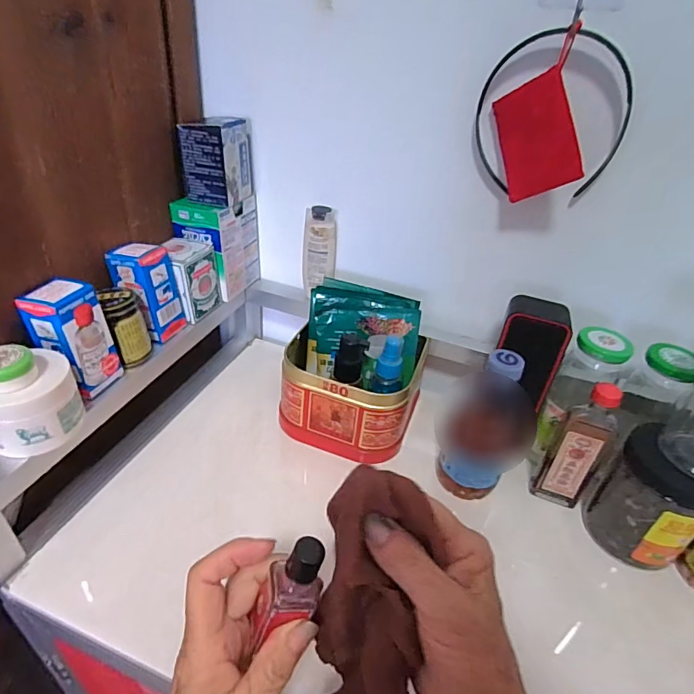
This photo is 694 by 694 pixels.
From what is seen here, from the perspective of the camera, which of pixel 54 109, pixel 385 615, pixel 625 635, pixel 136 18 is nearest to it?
pixel 385 615

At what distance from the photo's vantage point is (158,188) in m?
0.50

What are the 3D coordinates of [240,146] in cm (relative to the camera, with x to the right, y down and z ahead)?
(-11.7, -22.1, 50.9)

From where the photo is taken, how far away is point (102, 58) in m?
0.39

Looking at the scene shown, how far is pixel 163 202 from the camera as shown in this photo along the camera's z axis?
514mm

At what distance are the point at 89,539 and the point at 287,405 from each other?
0.22 m

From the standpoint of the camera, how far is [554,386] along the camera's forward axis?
491 mm

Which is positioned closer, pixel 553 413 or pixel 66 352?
pixel 66 352

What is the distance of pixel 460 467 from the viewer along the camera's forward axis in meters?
0.46

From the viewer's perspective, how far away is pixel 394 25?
435mm

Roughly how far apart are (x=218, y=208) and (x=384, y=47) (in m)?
0.23

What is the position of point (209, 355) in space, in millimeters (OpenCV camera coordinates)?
(-188, 12, 634)

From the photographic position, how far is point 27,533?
0.40 m

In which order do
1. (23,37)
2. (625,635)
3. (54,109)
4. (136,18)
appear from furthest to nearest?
(625,635), (136,18), (54,109), (23,37)

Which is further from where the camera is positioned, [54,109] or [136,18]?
[136,18]

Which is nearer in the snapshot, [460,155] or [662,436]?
[662,436]

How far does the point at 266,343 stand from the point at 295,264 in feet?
0.44

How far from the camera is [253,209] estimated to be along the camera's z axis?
0.57m

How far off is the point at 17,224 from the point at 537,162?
0.44 meters

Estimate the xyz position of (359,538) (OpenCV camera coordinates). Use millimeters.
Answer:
(6, 100, 243)

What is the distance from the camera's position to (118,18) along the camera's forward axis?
1.291ft

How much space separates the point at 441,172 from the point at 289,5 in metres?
0.22

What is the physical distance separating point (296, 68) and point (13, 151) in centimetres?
28.2
